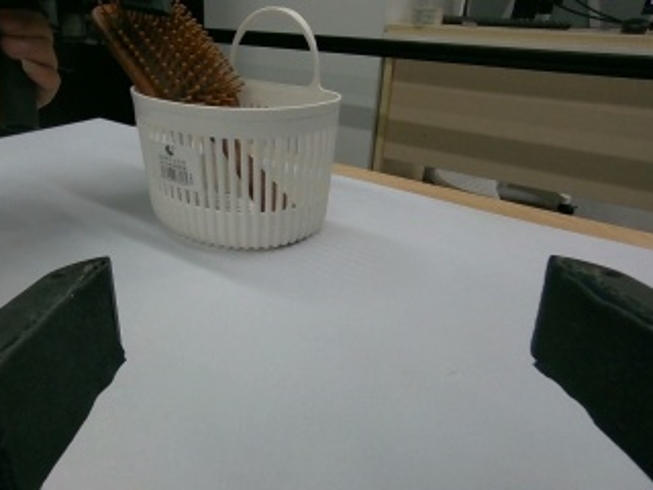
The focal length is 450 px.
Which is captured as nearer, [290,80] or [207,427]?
[207,427]

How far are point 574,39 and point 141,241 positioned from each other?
48.92 inches

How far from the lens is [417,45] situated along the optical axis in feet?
3.606

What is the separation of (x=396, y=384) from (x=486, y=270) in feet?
0.451

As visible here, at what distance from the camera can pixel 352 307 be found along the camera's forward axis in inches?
10.38

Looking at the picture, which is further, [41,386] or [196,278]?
[196,278]

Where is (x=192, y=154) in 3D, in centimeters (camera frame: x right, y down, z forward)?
(-8.6, -5.8, 27.8)

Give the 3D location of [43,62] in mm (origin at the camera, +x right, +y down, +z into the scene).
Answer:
(-197, -128, 291)

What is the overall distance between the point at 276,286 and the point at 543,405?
153 mm

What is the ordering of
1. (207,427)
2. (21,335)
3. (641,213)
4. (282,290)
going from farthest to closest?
(641,213) → (282,290) → (207,427) → (21,335)

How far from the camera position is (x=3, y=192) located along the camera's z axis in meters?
0.377

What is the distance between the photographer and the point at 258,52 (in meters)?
1.607

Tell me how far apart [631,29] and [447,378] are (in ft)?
4.599

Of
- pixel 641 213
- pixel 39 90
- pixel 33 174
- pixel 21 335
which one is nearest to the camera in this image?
pixel 21 335

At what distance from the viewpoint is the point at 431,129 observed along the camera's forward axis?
1457 millimetres

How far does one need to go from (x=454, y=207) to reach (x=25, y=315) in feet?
1.280

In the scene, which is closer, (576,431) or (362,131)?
(576,431)

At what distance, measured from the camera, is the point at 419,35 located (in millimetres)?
1308

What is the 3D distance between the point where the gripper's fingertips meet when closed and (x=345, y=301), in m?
0.159

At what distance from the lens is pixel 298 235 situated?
12.79 inches

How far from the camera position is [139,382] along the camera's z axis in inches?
7.75

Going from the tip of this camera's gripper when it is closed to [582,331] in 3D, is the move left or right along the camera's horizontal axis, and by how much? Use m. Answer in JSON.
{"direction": "right", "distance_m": 0.046}

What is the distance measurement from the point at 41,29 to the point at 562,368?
0.355 m

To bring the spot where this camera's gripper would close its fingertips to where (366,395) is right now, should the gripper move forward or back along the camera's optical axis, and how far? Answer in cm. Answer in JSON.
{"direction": "forward", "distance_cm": 9.1}

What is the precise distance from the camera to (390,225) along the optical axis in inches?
14.58

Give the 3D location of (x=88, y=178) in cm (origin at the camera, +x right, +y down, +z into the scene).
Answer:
(-23.7, -6.6, 42.1)

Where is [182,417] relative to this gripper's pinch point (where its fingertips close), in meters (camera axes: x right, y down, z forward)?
(-0.060, 0.067, 0.070)
